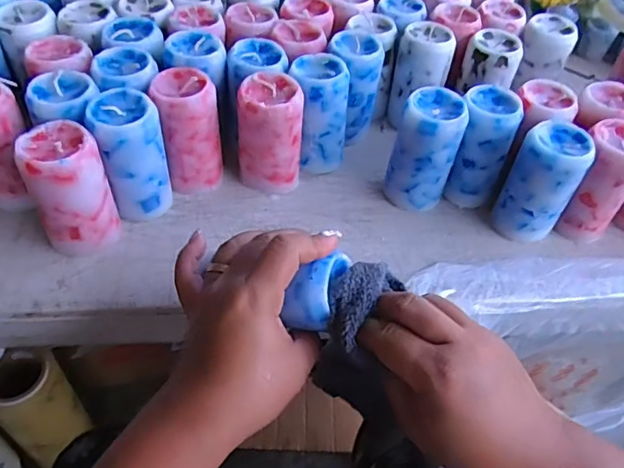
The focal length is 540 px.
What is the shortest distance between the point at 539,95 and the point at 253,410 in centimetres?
34.4

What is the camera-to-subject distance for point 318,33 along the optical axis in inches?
19.26

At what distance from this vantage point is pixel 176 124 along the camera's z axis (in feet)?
1.356

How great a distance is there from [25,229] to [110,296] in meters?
0.095

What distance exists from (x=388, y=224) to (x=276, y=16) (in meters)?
0.222

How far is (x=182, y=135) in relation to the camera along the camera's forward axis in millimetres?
422

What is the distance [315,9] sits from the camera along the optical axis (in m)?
0.522

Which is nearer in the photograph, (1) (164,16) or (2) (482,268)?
(2) (482,268)

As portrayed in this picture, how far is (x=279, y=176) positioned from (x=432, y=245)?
0.142 metres

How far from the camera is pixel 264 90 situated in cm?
42.5

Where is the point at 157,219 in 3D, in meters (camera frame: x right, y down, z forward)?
(-0.128, -0.012, 0.447)

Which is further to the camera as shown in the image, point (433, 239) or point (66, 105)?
point (433, 239)

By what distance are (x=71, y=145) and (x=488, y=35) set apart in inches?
15.40

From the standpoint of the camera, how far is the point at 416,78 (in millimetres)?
510

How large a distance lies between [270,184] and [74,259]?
16.7 cm

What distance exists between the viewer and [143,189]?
1.373 feet

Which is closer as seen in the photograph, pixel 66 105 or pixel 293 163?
pixel 66 105

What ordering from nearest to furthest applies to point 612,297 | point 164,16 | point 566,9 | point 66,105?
point 66,105, point 612,297, point 164,16, point 566,9

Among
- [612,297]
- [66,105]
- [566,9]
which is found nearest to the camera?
[66,105]

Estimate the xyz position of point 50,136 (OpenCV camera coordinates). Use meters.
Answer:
(-0.178, -0.066, 0.369)

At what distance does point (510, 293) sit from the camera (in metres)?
0.427

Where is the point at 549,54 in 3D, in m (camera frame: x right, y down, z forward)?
(0.238, -0.179, 0.542)

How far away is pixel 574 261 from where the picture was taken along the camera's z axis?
1.491 feet
